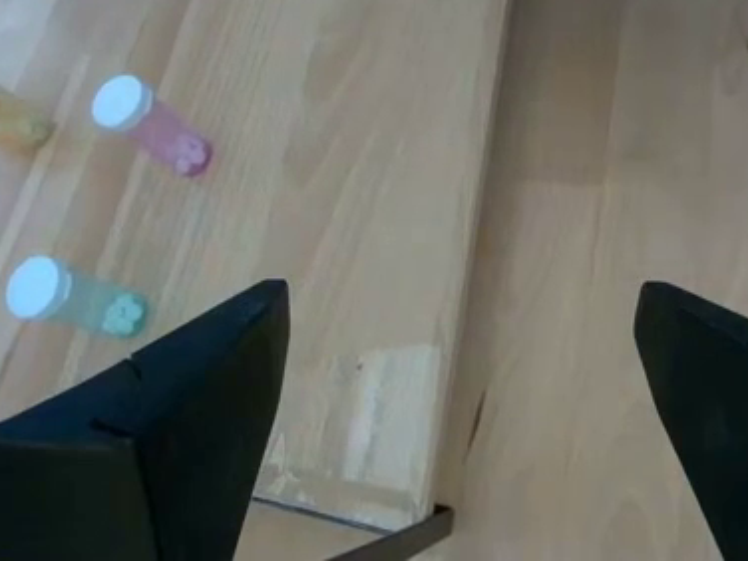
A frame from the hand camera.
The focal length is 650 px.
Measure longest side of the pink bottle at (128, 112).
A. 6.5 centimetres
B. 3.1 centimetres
A
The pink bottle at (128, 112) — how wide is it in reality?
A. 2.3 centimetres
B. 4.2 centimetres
A
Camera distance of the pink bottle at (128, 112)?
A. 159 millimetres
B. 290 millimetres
B
